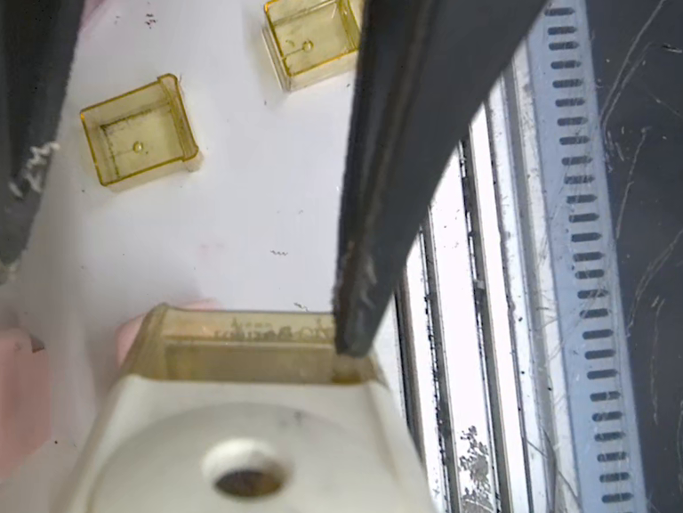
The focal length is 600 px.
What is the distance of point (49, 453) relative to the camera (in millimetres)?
329

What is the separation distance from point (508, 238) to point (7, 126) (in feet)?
1.082

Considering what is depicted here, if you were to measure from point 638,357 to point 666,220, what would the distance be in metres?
0.080

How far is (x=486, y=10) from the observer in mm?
72

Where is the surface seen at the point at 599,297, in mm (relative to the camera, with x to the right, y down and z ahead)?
(149, 22, 387)

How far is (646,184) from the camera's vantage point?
395 mm

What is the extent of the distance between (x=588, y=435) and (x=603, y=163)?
152mm

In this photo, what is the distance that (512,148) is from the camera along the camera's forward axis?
1.263ft

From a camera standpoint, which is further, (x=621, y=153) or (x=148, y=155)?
(x=621, y=153)

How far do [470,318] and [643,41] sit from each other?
193 mm

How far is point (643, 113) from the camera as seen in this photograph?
0.397 m

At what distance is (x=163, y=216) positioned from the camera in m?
0.346

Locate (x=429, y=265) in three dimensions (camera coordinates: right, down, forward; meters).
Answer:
(0.049, 0.005, 0.375)

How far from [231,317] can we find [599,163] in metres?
0.348

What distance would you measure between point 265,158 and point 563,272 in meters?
0.190

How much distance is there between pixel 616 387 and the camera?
1.266ft

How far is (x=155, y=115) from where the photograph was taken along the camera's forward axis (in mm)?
347

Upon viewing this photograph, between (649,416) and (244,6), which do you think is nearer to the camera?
(244,6)

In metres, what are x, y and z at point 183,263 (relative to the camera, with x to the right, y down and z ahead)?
(-0.097, 0.004, 0.347)

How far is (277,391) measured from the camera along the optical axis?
8.2 centimetres
